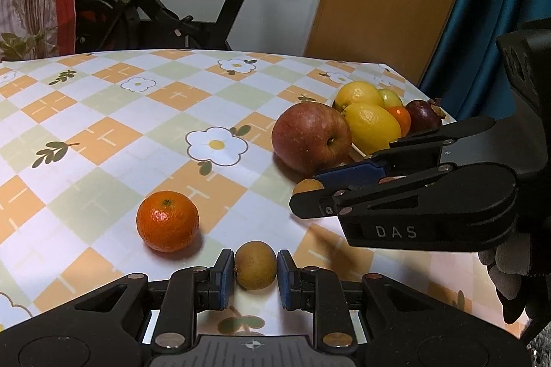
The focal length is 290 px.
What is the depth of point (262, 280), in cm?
14.8
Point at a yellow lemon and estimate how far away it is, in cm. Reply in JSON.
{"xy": [357, 92], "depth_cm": 27.9}
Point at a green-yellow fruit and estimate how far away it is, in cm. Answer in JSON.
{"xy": [254, 258], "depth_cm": 14.7}
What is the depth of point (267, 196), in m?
0.219
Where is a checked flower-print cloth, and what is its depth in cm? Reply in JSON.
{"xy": [63, 143], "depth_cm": 21.5}
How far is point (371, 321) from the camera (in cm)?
7.7
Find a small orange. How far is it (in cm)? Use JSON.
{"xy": [167, 216], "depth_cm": 15.2}
